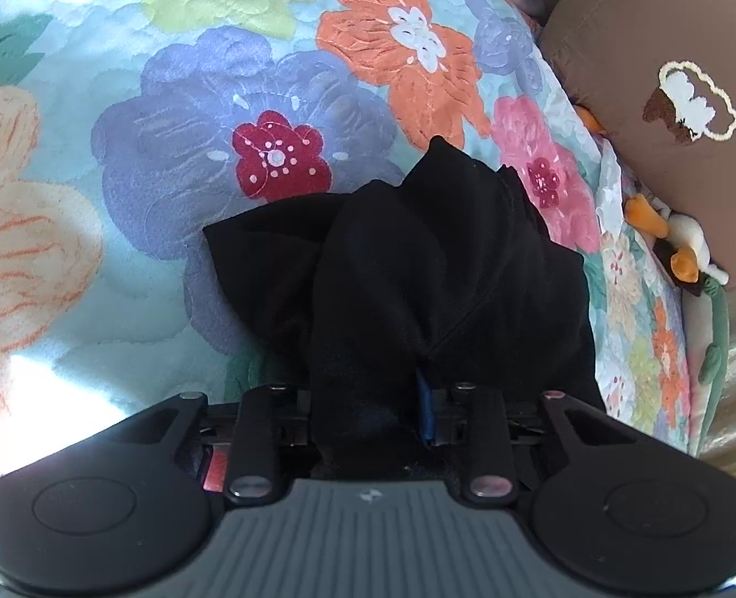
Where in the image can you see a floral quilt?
(90, 165)

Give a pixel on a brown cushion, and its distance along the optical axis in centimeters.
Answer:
(664,100), 36.2 centimeters

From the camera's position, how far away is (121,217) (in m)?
0.116

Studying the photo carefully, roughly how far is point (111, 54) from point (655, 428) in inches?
24.25

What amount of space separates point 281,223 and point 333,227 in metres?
0.018

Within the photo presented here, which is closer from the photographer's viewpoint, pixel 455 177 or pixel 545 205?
pixel 455 177

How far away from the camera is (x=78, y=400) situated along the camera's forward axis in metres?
0.093

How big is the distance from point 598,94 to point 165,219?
49.7cm

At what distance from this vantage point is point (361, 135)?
0.195 meters

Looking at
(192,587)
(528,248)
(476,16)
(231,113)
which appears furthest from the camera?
(476,16)

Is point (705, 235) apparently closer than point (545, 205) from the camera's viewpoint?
No

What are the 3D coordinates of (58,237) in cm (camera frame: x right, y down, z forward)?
(-9.7, -1.8, 10.0)

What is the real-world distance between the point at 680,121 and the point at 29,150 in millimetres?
614

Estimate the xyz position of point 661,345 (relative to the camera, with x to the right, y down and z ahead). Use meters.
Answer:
(0.426, 0.074, 0.478)

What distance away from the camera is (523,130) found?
1.040ft

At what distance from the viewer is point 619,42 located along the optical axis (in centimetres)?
34.4

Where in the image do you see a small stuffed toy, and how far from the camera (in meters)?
[686,247], 0.418 meters

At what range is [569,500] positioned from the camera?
0.188 feet

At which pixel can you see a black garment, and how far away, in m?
(402, 275), 0.142 m

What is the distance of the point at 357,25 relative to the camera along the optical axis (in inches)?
8.40

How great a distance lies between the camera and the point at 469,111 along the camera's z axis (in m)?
0.262
